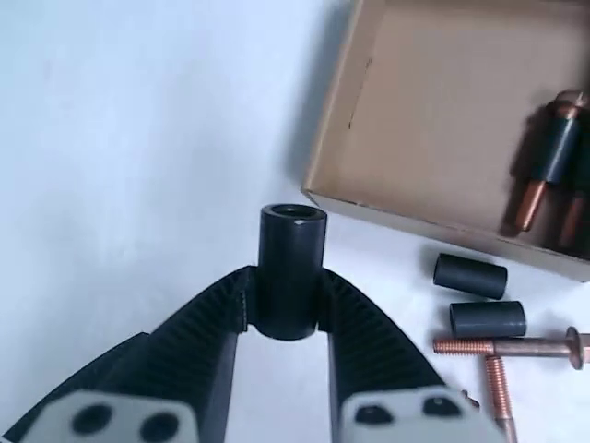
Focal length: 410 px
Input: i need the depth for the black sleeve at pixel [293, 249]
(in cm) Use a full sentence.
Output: The black sleeve at pixel [293, 249] sits 11.9 centimetres from the camera.
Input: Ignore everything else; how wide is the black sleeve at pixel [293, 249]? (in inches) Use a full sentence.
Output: To fit around the black sleeve at pixel [293, 249], the fingers should spread 0.8 inches.
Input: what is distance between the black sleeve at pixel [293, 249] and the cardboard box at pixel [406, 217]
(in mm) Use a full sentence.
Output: In the real scene, the black sleeve at pixel [293, 249] and the cardboard box at pixel [406, 217] are separated by 91 millimetres, point to point.
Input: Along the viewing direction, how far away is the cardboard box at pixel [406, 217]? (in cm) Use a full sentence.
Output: The distance between the lens and the cardboard box at pixel [406, 217] is 19.4 centimetres.
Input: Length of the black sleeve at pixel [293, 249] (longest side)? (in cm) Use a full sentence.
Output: Tip to tip, the black sleeve at pixel [293, 249] measures about 4.2 centimetres.
